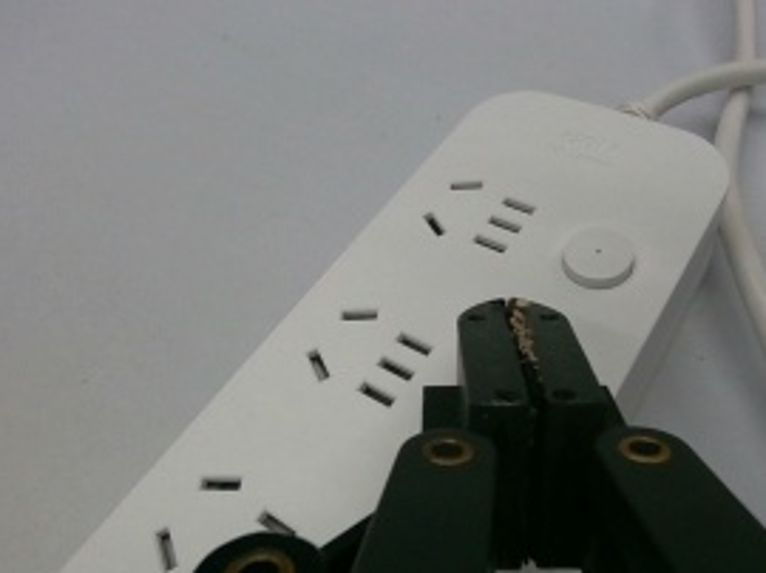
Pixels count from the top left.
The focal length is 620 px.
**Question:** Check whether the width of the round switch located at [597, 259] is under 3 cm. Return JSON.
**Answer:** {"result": true}

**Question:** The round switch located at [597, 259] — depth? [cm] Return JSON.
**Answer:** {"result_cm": 12.6}

